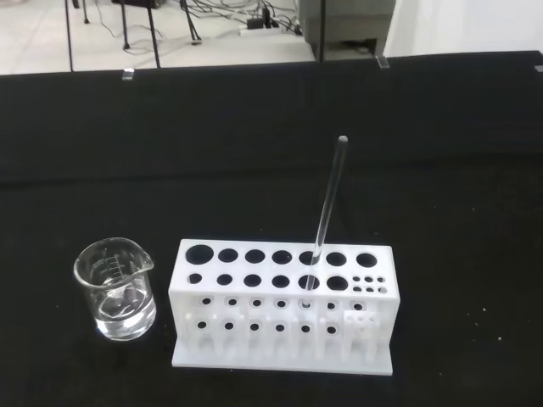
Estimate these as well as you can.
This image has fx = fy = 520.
- How far does the camera sit from the white test tube rack near column 285, row 303, in meters? Roughly is fine.
- 0.53m
- what is distance of the point at column 376, row 308 to the camera
Give it in meters. Roughly is fine.
- 0.52m
- What's the depth to the point at column 219, row 57, in meters? Roughly is fine.
- 2.57m
